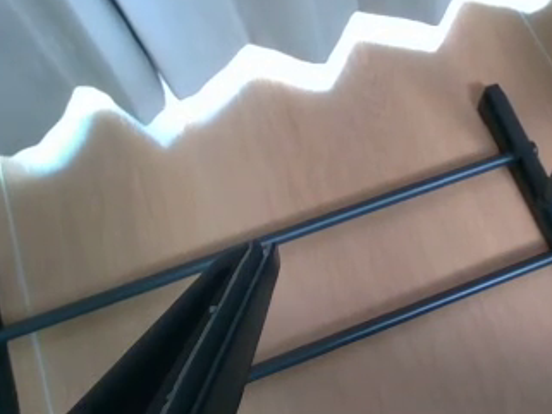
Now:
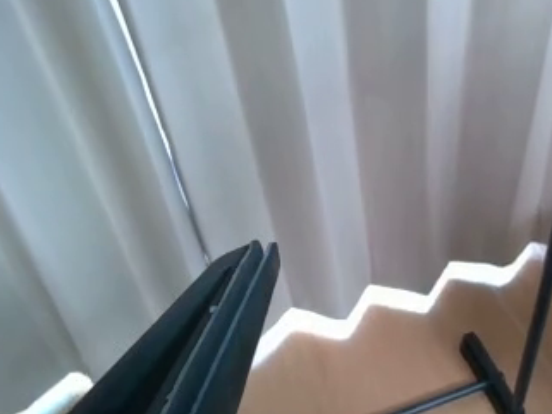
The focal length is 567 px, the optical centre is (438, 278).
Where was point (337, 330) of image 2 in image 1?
[314, 78]
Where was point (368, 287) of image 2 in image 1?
[354, 16]
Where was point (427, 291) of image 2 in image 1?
[435, 19]
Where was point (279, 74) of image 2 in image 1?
out of view
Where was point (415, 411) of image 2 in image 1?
[416, 191]
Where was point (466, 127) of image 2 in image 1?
out of view
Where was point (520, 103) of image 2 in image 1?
out of view
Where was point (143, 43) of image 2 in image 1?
out of view
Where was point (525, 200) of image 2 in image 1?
out of view
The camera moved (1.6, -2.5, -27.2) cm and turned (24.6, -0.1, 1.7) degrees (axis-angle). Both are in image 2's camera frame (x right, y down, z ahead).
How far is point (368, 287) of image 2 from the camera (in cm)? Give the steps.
Same point in image 1: (354, 16)
Lens distortion: small
Corrected for the turn = (354, 16) rotated by (-24.6, 0.1, -1.7) degrees = (359, 278)
Shift in x = 359 - 368 = -9 px, too small to triangulate
Estimated depth ≈ 127.0 cm
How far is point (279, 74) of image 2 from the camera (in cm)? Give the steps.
Same point in image 1: out of view, so can't triangulate
Estimated depth ≈ 81.7 cm
